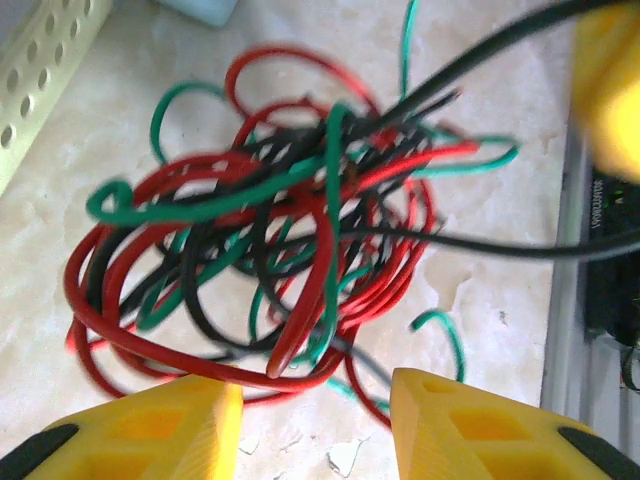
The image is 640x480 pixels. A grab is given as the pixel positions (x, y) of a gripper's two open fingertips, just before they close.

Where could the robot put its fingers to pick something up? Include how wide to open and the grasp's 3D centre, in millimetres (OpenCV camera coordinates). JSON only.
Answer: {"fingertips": [[276, 44], [290, 91]], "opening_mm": 33, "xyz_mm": [-18, -102, 227]}

